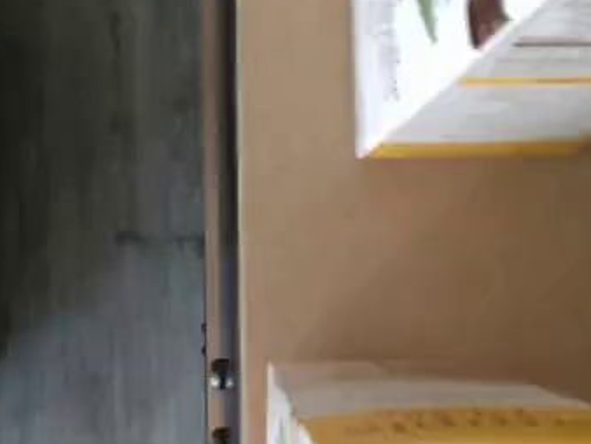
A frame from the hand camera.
> Give the depth of the point at 261,284 relative to the camera.
Options: 397 millimetres | 260 millimetres | 607 millimetres
260 millimetres
> Identify the one closer to the camera: the point at 20,427 or the point at 236,63.
Options: the point at 236,63 | the point at 20,427
the point at 236,63
> Is the point at 548,130 less than 100 millimetres out from the lens?
Options: No | Yes
No
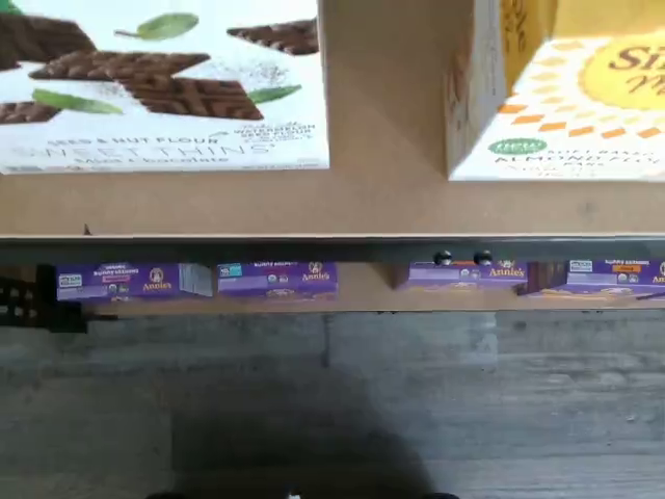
> Give the depth of the point at 203,350 relative to the camera.
Options: 977 millimetres | 168 millimetres | 543 millimetres | 302 millimetres
977 millimetres
> Identify the one closer to the camera: the point at 414,106 or the point at 75,324.
Options: the point at 414,106 | the point at 75,324
the point at 414,106
> Is the point at 361,364 less than 600 millimetres out from the lens?
Options: No | Yes
No
